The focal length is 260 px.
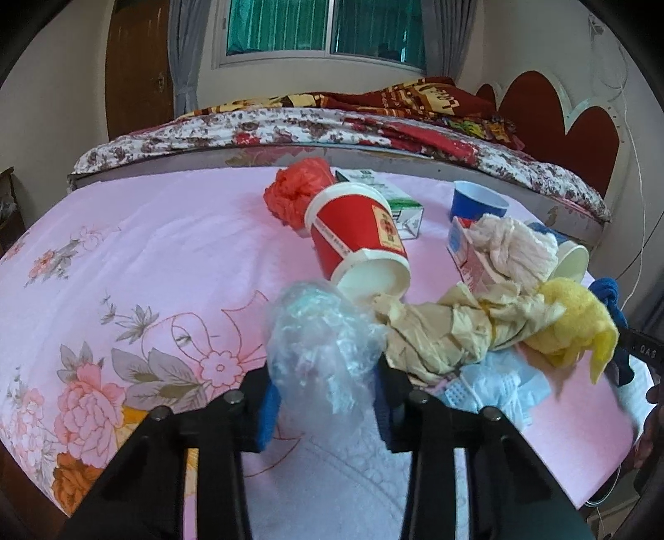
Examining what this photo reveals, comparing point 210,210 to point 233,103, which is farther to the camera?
point 233,103

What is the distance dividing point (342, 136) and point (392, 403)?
512 mm

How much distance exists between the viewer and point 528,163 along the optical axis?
0.50 m

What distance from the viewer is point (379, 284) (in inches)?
6.35

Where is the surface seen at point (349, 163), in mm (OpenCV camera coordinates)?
(51, -246, 479)

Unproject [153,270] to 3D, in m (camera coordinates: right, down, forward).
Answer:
(-0.157, -0.012, 0.195)

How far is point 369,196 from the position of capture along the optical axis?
182 millimetres

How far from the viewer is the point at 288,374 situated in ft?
0.31

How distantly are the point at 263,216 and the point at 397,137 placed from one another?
1.217 feet

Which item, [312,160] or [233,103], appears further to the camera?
[233,103]

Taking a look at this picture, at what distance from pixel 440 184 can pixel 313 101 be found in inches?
38.06

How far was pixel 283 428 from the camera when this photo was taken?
112mm

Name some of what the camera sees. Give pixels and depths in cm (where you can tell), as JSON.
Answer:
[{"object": "white crumpled tissue", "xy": [514, 248], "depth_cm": 14.9}, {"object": "pink floral tablecloth", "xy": [125, 257], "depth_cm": 20.7}, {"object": "light blue face mask", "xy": [484, 391], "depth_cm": 9.9}, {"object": "red plastic bag", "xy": [294, 191], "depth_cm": 22.9}, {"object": "crumpled clear plastic bag", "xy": [320, 348]}, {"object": "tipped red paper cup", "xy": [357, 237], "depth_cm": 15.4}]

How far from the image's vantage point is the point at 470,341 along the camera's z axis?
0.11m

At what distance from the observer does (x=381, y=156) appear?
470 mm

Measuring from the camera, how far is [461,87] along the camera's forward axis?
1.33 meters

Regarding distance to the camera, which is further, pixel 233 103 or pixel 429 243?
pixel 233 103

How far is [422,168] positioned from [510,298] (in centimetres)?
46.2
